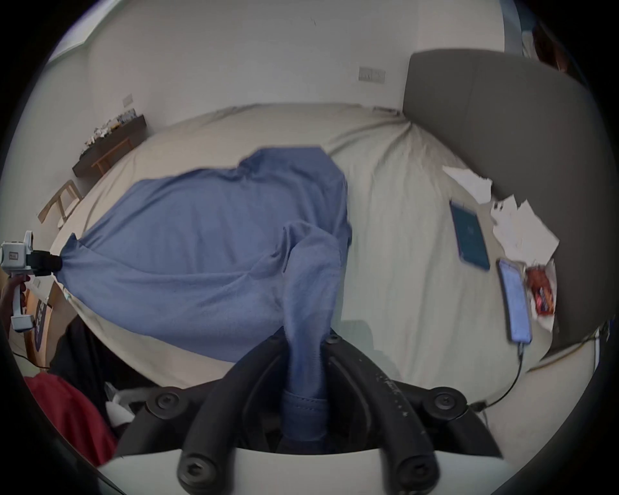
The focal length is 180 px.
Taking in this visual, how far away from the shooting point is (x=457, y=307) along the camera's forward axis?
0.184 meters

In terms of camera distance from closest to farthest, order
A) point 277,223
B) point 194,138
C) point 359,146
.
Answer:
point 277,223 → point 359,146 → point 194,138

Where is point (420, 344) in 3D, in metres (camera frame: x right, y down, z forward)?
(0.125, 0.109, 0.163)

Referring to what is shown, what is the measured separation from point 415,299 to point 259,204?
0.260 metres

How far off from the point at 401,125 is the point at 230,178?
2.723ft

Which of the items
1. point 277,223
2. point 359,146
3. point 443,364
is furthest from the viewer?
point 359,146

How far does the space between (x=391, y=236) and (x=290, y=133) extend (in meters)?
0.501

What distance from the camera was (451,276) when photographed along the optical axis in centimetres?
21.2

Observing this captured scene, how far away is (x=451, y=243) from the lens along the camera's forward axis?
248mm

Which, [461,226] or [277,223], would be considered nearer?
[277,223]

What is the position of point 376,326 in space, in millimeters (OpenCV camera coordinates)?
(73, 86, 181)

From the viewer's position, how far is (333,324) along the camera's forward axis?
0.610 feet

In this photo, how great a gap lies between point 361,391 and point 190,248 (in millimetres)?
258

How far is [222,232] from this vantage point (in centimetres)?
24.2

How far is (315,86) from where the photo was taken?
925mm

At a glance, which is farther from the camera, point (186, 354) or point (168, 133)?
point (168, 133)

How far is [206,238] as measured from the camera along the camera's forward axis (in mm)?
237

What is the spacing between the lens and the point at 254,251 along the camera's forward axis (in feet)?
0.715

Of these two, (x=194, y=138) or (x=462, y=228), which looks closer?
(x=462, y=228)

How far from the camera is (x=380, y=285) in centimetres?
21.1

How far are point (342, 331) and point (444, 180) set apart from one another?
453mm

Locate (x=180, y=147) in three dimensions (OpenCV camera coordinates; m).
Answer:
(-0.542, -0.422, 0.563)

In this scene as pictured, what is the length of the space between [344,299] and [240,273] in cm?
12.2
